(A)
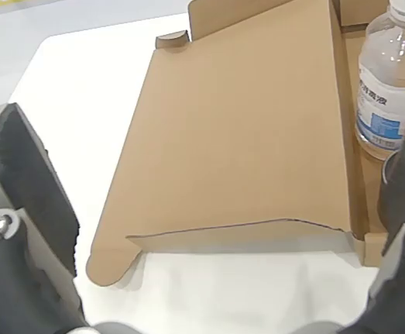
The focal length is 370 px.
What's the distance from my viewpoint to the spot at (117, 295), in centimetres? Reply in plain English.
Estimated at 38.6 cm.

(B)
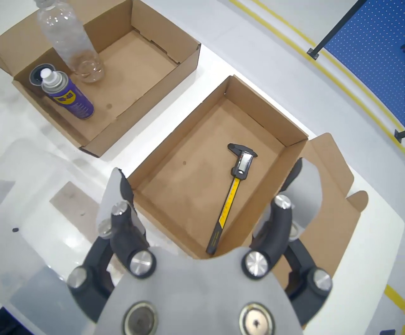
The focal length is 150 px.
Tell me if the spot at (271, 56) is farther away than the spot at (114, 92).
yep

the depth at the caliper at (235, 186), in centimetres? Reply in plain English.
About 32.4 cm.

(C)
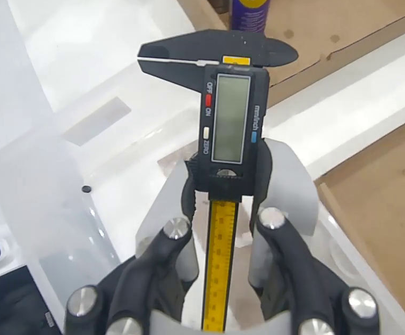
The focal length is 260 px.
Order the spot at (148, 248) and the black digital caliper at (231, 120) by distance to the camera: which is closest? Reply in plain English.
I'd say the spot at (148, 248).

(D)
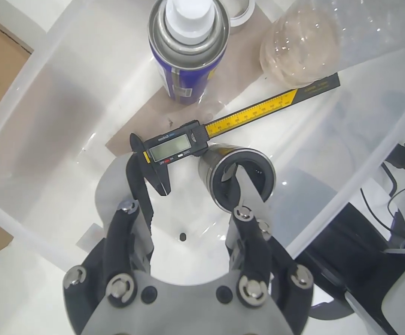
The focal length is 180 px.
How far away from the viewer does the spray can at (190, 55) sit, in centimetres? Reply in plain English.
The spray can at (190, 55) sits about 8.9 cm away.

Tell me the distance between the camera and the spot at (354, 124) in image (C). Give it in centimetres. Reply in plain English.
About 27.4 cm from the camera.

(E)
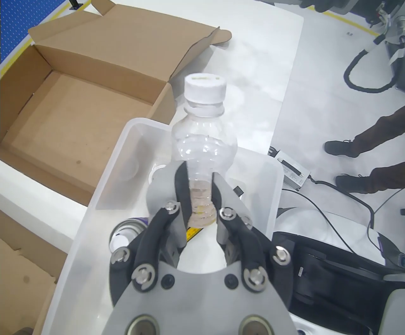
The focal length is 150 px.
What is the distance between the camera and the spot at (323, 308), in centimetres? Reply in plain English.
Looks like 56.3 cm.

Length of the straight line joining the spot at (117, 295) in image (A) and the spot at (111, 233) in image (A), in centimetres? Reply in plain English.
The distance is about 6.1 cm.

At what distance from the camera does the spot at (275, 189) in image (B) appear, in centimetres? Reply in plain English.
It's 28.3 cm away.

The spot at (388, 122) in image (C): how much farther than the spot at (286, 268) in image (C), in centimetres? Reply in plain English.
About 19.6 cm further away.

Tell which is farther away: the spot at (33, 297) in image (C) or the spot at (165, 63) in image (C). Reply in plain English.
Farther: the spot at (33, 297) in image (C)

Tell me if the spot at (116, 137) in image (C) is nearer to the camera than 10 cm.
nope

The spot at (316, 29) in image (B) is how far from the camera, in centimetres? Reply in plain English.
About 151.3 cm.

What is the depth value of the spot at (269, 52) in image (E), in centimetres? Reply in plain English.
34.7 cm or so.

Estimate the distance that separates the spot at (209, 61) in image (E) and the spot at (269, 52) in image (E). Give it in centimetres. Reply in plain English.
It comes to 14.8 cm.

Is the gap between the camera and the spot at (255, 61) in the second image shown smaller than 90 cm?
nope

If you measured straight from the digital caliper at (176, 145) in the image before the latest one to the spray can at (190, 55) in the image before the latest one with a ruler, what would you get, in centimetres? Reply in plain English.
Estimated: 9.8 cm.

